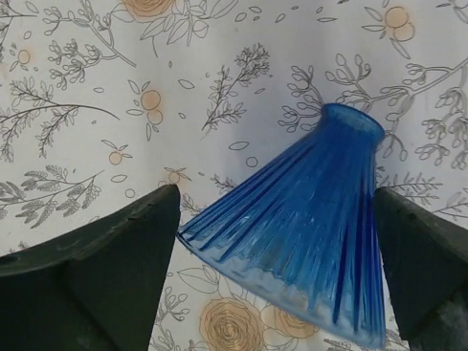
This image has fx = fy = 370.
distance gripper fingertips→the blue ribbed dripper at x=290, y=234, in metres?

0.018 m

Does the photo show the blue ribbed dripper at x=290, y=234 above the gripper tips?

no

